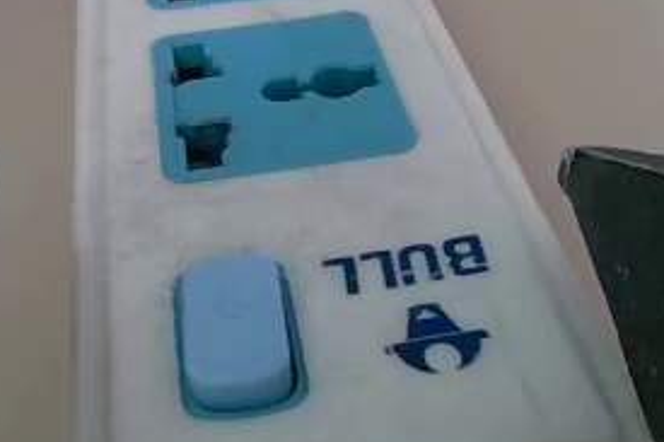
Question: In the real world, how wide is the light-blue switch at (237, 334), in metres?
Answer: 0.012 metres.

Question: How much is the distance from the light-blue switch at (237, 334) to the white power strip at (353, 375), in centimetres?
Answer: 1.2 centimetres.

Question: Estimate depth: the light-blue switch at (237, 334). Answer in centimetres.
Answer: 9.4 centimetres.

